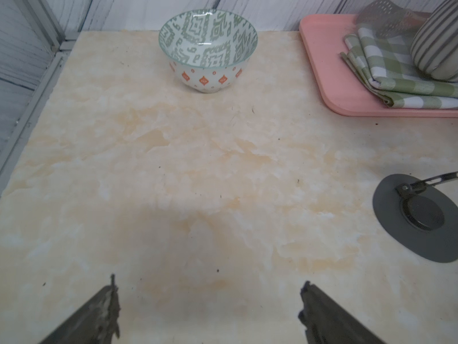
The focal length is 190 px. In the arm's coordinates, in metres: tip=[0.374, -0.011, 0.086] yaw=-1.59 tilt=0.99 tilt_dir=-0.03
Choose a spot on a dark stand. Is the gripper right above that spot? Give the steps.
Dark stand: pixel (422, 217)
Where the gripper would land: (203, 295)
Gap right in the picture ≈ 0.221 m
Gap up in the picture ≈ 0.063 m
Picture right, in the arm's axes = (cos(yaw), sin(yaw)) = (cos(-1.59), sin(-1.59)) = (-0.019, -1.000)
Picture up, in the arm's axes = (-sin(yaw), cos(yaw)) = (1.000, -0.019)
Move = gap right * picture right + gap up * picture up = 0.221 * (-0.019, -1.000) + 0.063 * (1.000, -0.019) = (0.059, -0.222) m
Goal = tip + move = (0.374, -0.011) + (0.059, -0.222) = (0.433, -0.233) m
Distance to move = sqrt(0.059^2 + (-0.222)^2) = 0.230 m
Lined up (within 0.02 m)? 0.230 >= 0.02, so no
